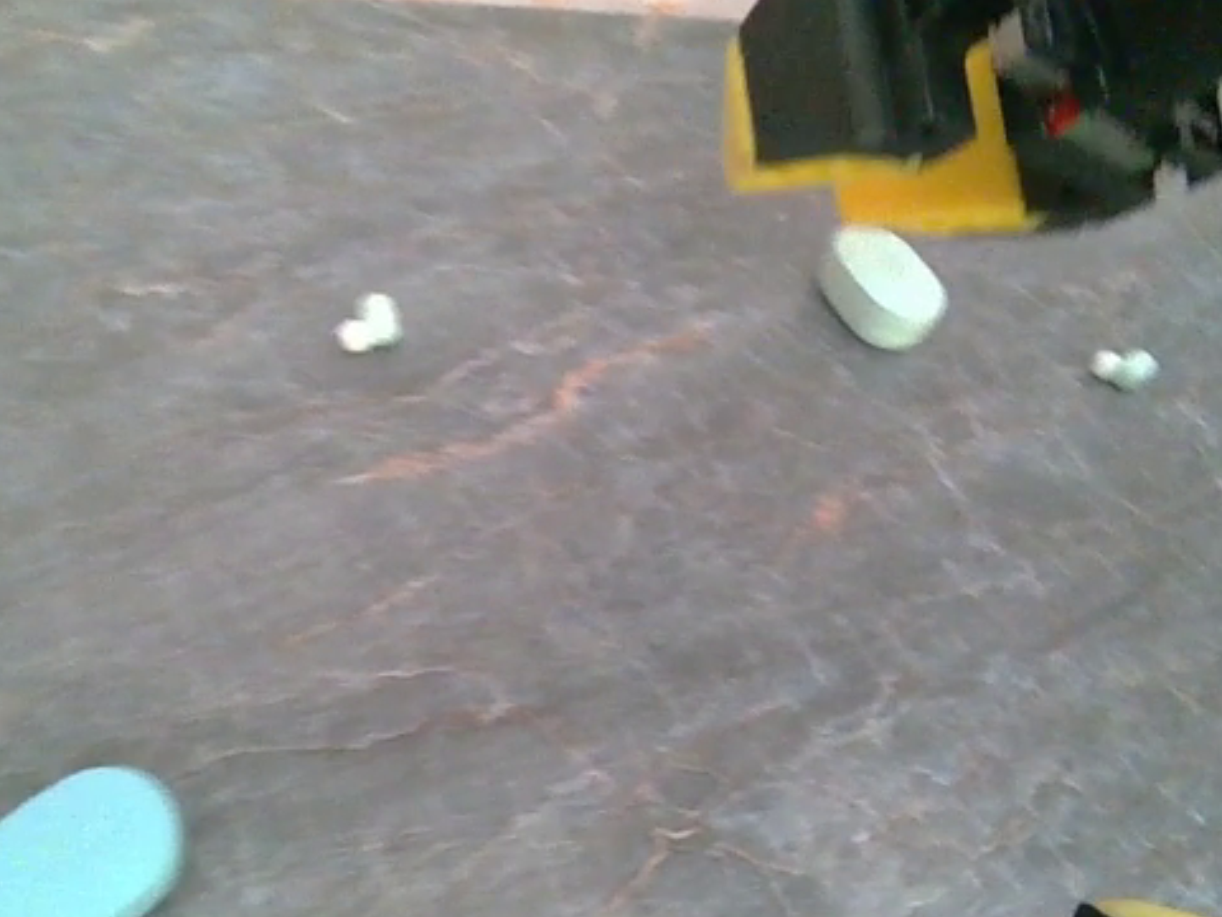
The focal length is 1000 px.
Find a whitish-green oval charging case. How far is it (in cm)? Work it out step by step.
Pixel: (880, 288)
Edge pixels: (832, 241), (925, 335)
Size in the image = √((925 − 832)² + (335 − 241)²) = 132 px
Actual size ≈ 5.8 cm
Depth = focal length × actual size ÷ size in the image = 1000 × 5.8 ÷ 132 = 43.9 cm
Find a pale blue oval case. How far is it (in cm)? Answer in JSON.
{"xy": [62, 857], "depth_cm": 25.9}
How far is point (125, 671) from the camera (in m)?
0.313
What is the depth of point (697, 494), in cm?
38.7
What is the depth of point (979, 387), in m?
0.446
